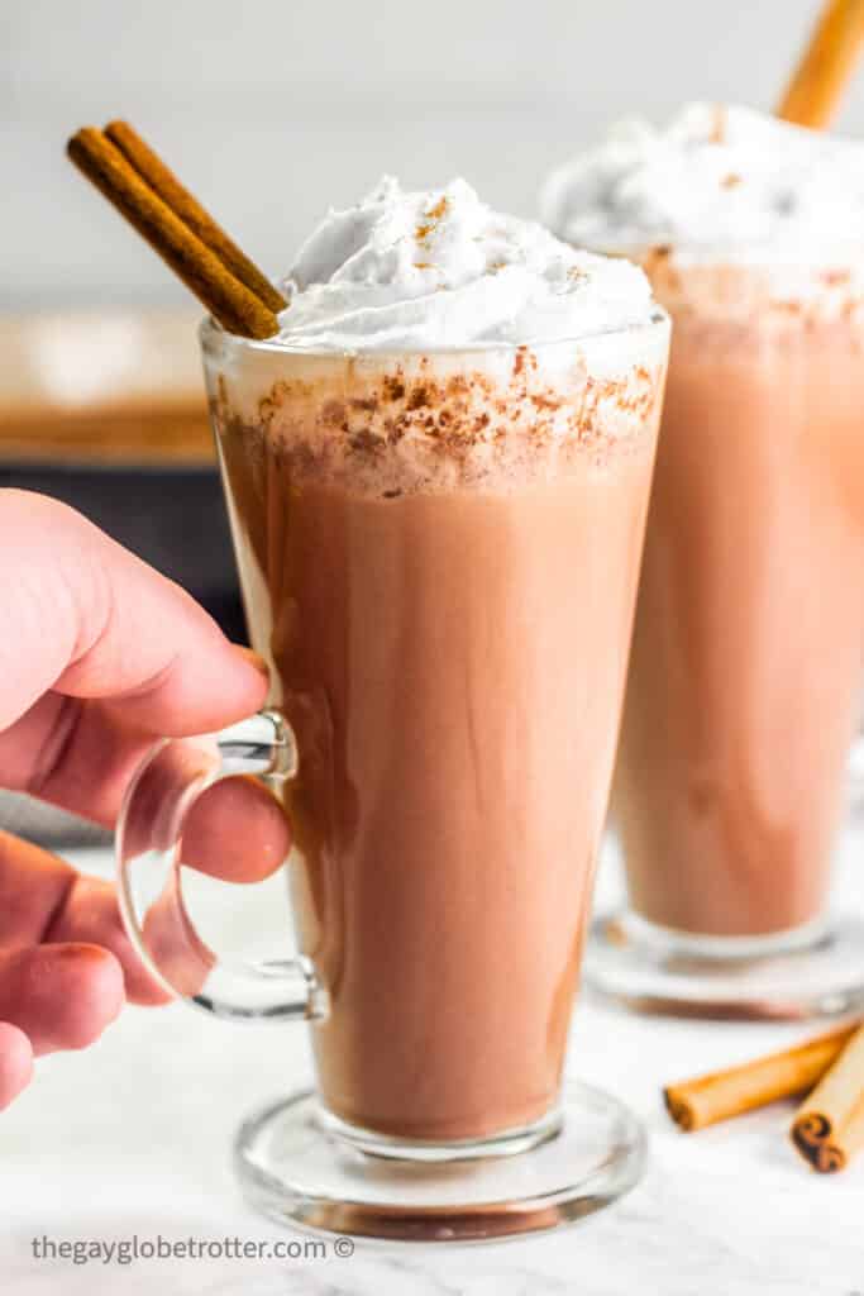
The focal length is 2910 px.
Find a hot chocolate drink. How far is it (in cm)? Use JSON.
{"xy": [444, 629], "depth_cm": 48.5}
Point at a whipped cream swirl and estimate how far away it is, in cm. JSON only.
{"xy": [448, 277], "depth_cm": 47.9}
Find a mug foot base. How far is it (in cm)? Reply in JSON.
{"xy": [437, 1187], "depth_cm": 50.8}
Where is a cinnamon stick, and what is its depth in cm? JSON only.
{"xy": [171, 237], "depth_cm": 50.9}
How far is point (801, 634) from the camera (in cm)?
59.5
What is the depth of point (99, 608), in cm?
48.1
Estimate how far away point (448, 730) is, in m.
0.492
